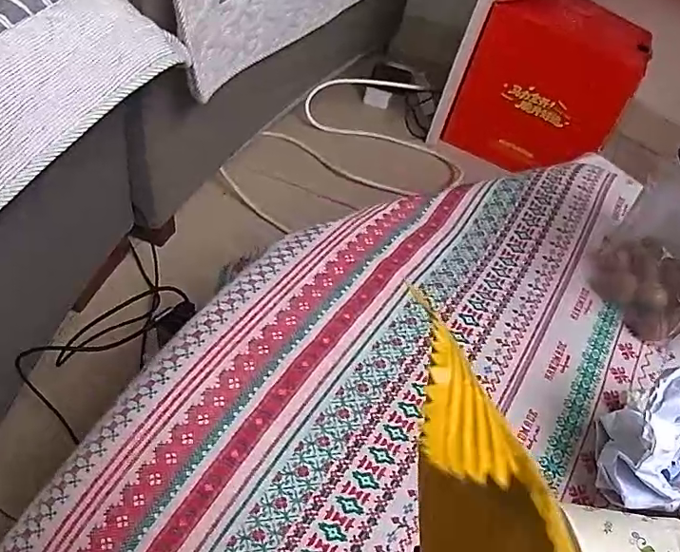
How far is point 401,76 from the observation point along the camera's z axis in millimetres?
1084

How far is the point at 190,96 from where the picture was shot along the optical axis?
658 millimetres

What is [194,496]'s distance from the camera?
29.0cm

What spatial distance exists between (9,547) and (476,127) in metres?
0.93

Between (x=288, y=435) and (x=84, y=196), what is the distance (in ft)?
1.32

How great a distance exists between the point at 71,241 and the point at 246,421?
377mm

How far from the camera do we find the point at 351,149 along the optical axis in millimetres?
977

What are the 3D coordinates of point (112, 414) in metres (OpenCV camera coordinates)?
(-0.135, 0.073, 0.318)

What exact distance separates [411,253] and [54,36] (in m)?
0.35

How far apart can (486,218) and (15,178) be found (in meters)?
0.39

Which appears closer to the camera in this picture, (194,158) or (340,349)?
(340,349)

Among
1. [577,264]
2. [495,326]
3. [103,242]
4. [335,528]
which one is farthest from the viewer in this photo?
[103,242]

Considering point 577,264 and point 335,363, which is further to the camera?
point 577,264

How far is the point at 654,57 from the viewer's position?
3.522ft

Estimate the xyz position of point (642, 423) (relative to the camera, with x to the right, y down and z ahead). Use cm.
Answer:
(17.0, 7.8, 29.1)

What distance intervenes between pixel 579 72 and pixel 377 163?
1.181 ft

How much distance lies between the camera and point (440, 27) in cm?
119.4

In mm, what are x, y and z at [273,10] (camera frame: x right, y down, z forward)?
(-97, -344, 698)

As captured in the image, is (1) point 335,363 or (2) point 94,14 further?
(2) point 94,14

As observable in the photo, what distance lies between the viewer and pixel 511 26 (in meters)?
0.85

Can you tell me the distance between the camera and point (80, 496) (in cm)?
27.6

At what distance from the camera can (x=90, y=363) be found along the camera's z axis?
623mm

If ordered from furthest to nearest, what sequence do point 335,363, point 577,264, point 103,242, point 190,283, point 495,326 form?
point 190,283, point 103,242, point 577,264, point 495,326, point 335,363
